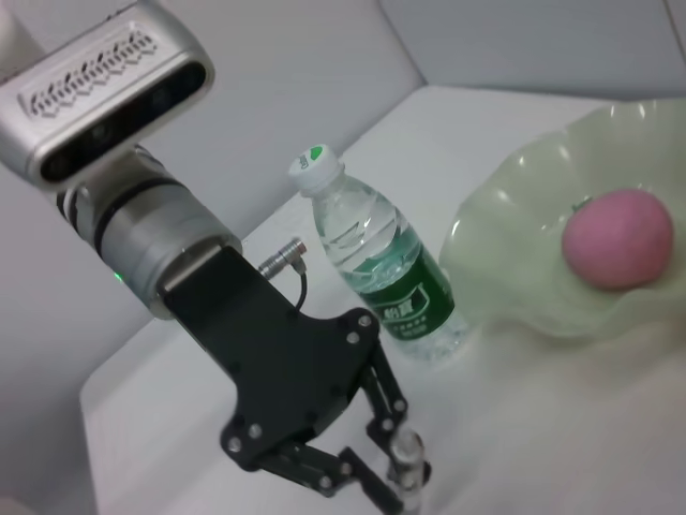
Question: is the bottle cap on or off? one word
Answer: On

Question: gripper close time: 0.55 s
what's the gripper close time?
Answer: 0.55 s

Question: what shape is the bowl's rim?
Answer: wavy, scalloped round

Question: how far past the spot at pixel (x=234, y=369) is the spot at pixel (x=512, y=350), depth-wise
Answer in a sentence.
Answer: Compared with the spot at pixel (x=234, y=369), the spot at pixel (x=512, y=350) is farther from the lens by 155 mm.

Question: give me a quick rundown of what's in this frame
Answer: A robot arm with a black two-finger gripper and a silver camera module reaches over a white table. A clear plastic water bottle with a green label stands beside it, and a pale green bowl on the right holds a pink, roundish object. Plain light grey walls or panels are behind.

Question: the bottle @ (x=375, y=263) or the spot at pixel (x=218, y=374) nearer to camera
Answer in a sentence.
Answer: Of the two, the bottle @ (x=375, y=263) and the spot at pixel (x=218, y=374), the one nearest the camera is the bottle @ (x=375, y=263).

